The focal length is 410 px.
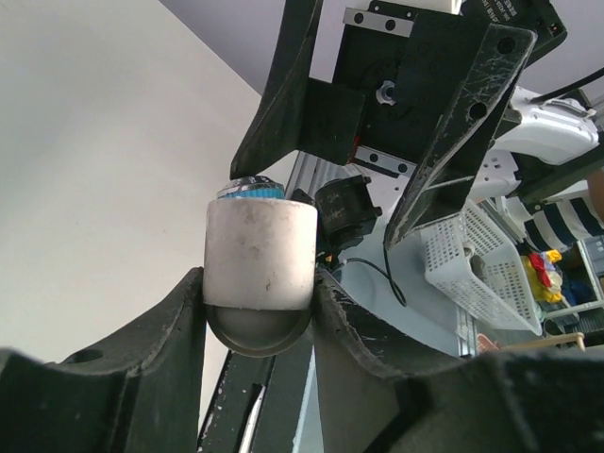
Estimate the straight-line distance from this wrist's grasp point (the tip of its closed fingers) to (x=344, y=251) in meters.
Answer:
0.594

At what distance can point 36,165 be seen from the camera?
15.95 inches

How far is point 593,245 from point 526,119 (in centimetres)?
440.8

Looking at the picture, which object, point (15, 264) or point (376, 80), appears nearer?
point (376, 80)

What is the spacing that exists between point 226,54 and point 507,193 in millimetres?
542

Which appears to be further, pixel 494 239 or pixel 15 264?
pixel 494 239

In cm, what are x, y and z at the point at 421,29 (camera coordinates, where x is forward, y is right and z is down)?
(23.1, 6.6, -10.9)

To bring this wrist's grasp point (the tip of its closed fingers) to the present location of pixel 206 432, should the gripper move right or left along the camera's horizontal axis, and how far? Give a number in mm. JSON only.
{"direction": "left", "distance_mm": 87}

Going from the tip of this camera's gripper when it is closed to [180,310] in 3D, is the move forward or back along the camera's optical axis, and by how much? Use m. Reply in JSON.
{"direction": "back", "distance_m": 0.049}

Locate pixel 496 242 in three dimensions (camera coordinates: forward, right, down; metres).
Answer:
(1.111, 0.508, 0.041)

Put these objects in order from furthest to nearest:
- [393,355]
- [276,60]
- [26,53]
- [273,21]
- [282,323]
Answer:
[273,21]
[26,53]
[276,60]
[282,323]
[393,355]

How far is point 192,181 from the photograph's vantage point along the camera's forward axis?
0.554m

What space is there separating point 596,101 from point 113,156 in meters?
0.778

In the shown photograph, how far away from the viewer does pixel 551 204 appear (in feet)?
4.846

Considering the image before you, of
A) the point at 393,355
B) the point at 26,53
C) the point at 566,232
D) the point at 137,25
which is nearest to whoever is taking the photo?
the point at 393,355

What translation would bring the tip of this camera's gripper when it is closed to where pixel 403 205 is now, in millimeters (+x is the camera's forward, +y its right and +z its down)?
(50, 63, -28)

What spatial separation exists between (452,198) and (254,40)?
622mm

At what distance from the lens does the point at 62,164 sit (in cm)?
42.7

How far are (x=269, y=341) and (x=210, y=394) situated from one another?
0.375m

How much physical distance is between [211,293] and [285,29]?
19.2cm

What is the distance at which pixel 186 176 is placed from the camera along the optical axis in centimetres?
54.8

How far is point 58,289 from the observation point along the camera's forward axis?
37.2 cm

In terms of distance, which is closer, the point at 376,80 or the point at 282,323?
the point at 282,323

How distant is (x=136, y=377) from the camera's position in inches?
2.13

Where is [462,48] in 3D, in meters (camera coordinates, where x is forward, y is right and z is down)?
(0.227, 0.086, -0.096)

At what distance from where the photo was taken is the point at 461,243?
0.842m

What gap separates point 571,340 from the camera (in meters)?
2.565
